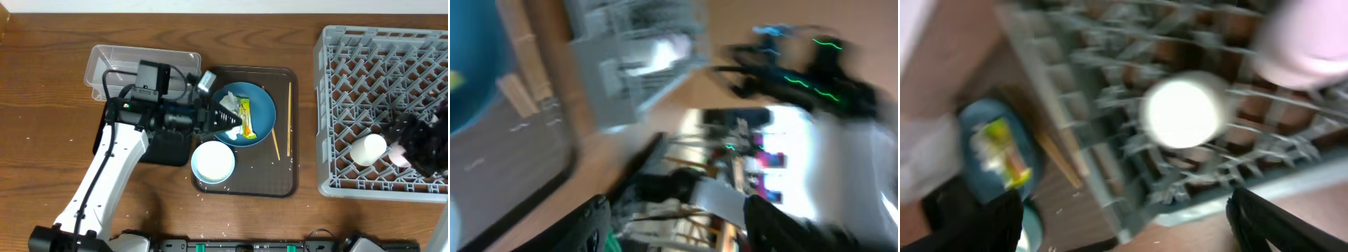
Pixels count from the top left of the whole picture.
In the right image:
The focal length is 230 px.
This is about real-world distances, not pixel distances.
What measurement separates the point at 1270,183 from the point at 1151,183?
5.40 inches

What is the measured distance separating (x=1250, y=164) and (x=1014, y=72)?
0.39 m

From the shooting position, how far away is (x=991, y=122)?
43.4 centimetres

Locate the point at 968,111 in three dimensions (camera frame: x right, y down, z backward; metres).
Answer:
(-0.283, -0.024, -0.414)

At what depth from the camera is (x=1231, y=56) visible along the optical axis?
0.810 ft

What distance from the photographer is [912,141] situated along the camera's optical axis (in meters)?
0.55

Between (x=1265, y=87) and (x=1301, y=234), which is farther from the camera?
(x=1265, y=87)

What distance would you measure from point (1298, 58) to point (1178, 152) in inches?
6.85

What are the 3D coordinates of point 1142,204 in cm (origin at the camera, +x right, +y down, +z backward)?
(2.5, 9.9, -28.0)

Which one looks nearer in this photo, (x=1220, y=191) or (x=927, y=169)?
(x=1220, y=191)

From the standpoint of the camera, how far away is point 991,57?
423 mm

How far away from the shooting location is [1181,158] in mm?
290

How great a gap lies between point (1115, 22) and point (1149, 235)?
30.4 cm

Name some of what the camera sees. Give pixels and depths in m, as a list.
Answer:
- white cup (1183,112): 0.184 m

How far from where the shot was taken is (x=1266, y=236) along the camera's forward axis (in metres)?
0.07

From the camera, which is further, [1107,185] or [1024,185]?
[1024,185]

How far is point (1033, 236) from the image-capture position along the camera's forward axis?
42.9 centimetres

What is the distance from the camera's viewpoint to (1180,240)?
1.032 feet
